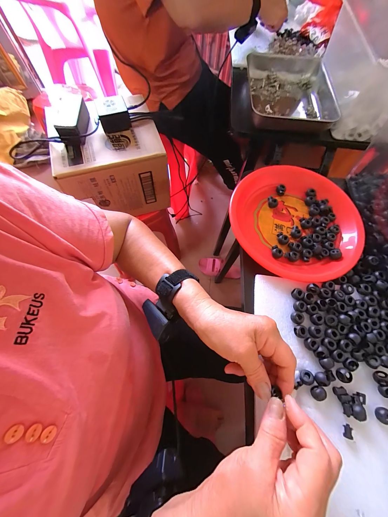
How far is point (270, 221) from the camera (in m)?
0.346
